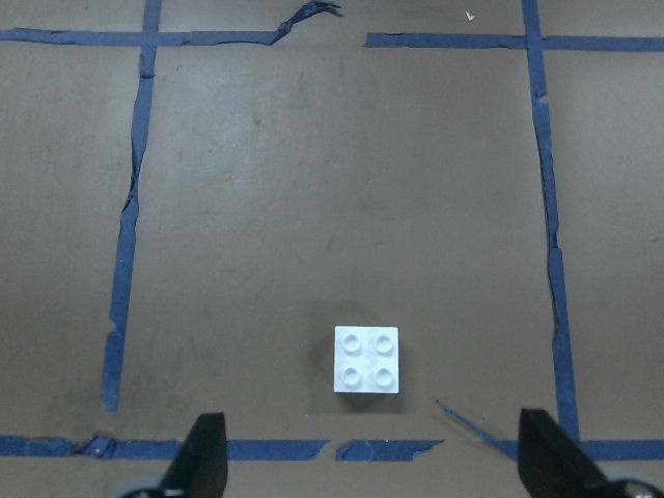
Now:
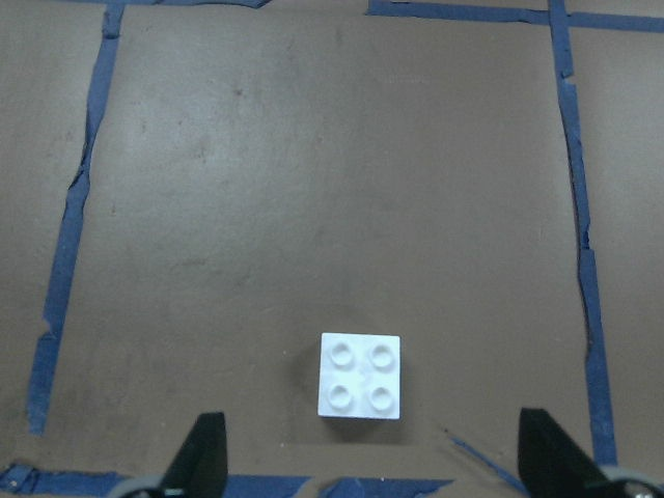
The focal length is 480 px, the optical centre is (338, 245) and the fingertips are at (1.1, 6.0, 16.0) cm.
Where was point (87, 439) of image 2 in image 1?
[152, 415]
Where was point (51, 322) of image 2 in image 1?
[116, 322]
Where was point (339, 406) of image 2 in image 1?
[350, 384]
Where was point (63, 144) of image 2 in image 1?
[114, 173]
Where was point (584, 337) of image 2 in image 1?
[552, 322]
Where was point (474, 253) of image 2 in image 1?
[460, 255]
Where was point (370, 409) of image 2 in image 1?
[375, 386]
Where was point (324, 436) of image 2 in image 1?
[339, 407]
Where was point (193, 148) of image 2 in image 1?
[222, 173]
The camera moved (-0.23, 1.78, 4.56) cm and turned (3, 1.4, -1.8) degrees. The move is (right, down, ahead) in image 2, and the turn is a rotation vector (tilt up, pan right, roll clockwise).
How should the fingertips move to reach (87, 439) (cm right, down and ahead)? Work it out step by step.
In image 1: (152, 415)
Lens distortion: small
Corrected for the turn = (152, 415) rotated by (-3, -1.4, 1.8) degrees = (129, 439)
Disparity in x = 129 - 87 = 42 px
Pixels from centre = 129 - 338 = -209 px
Depth = (focal length * move right - pixels from centre * move ahead) / disparity = (480 * (-0.23) - (-209) * 4.56) / 42 = (-110.4 - (-953.04)) / 42 = 842.64 / 42 = 20.1 cm
Right of the camera = (x - centre x) * depth / focal length = (87 - 338) * 20.1 / 480 = -10.5 cm
Down from the camera = (y - centre y) * depth / focal length = (439 - 245) * 20.1 / 480 = 8.1 cm
Offset = (right, down, depth) - fingertips = (-10.5, 8.1, 20.1) - (1.1, 6.0, 16.0) = (-11.6, 2.1, 4.1) cm
Between the fingers? no
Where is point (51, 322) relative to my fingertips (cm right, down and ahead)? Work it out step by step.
In image 1: (116, 322)
Lens distortion: small
Corrected for the turn = (116, 322) rotated by (-3, -1.4, 1.8) degrees = (97, 342)
Disparity in x = 97 - 51 = 46 px
Pixels from centre = 97 - 338 = -241 px
Depth = (focal length * move right - pixels from centre * move ahead) / disparity = (480 * (-0.23) - (-241) * 4.56) / 46 = (-110.4 - (-1098.96)) / 46 = 988.56 / 46 = 21.5 cm
Right of the camera = (x - centre x) * depth / focal length = (51 - 338) * 21.5 / 480 = -12.9 cm
Down from the camera = (y - centre y) * depth / focal length = (322 - 245) * 21.5 / 480 = 3.4 cm
Offset = (right, down, depth) - fingertips = (-12.9, 3.4, 21.5) - (1.1, 6.0, 16.0) = (-14.0, -2.6, 5.5) cm
Between the fingers? no
